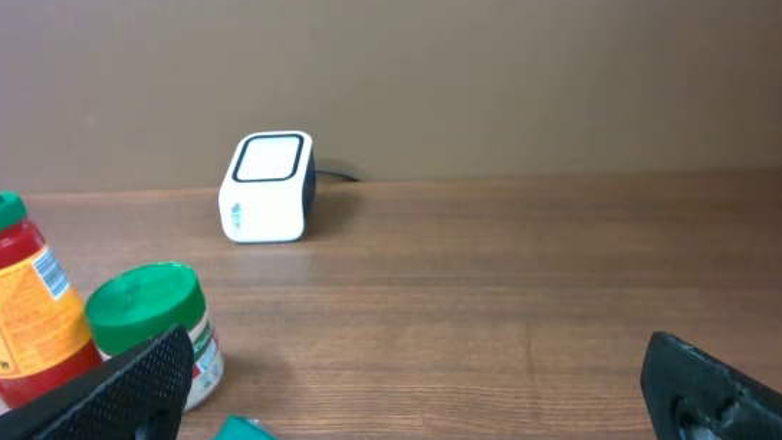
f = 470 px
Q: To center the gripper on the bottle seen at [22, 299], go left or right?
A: Left.
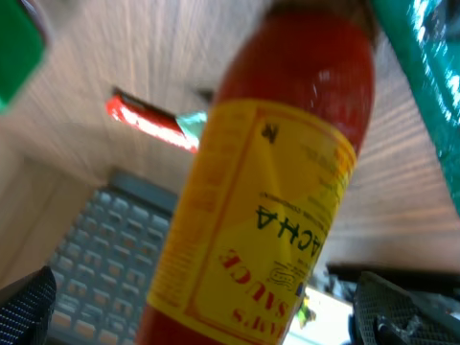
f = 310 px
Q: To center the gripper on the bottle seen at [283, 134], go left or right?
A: Right.
